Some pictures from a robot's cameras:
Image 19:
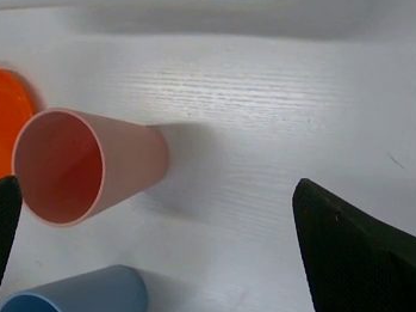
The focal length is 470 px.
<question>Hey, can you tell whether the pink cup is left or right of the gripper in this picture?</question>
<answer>left</answer>
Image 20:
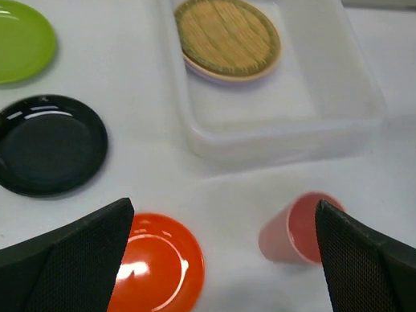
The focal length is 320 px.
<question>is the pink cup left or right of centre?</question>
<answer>right</answer>
